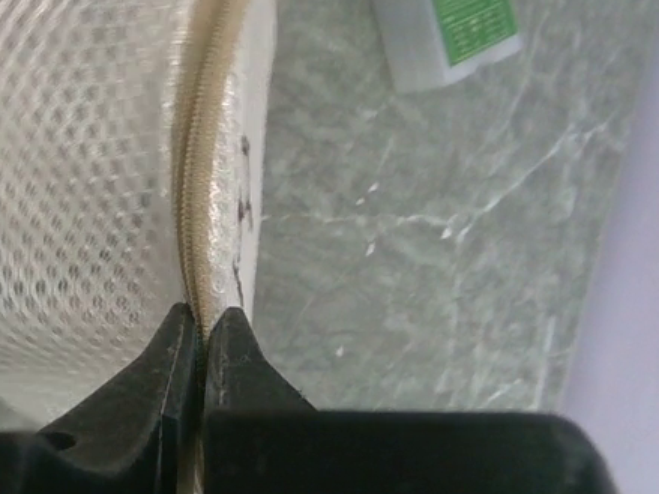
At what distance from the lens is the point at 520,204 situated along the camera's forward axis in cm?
52.8

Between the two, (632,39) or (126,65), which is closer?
(126,65)

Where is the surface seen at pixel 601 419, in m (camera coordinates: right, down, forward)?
(0.233, 0.150, 0.606)

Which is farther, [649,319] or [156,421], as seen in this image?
[649,319]

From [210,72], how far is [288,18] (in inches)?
9.96

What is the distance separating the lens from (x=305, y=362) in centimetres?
38.8

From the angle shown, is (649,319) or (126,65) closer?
(126,65)

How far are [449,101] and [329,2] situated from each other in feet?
0.40

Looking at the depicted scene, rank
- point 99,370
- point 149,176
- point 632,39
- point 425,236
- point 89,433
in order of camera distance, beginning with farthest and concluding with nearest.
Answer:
1. point 632,39
2. point 425,236
3. point 99,370
4. point 149,176
5. point 89,433

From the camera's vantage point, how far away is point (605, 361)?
623 mm

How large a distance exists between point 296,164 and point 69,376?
23.9 centimetres

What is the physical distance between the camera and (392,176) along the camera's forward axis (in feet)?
1.41

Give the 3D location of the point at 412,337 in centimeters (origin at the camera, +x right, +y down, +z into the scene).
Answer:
(5.3, 6.0, 45.1)

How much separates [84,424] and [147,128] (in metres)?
0.07

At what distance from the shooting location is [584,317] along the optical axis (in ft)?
1.98

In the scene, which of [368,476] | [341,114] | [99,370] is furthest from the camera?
[341,114]

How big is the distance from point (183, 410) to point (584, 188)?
1.838 ft

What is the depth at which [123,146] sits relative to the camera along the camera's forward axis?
13.2 cm

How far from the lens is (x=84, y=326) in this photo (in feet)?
0.48

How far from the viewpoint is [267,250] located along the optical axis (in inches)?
14.37

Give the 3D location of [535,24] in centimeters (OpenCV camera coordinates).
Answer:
(15.7, -17.3, 53.0)

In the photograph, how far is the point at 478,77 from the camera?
0.49 meters

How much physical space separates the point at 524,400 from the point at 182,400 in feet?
1.63
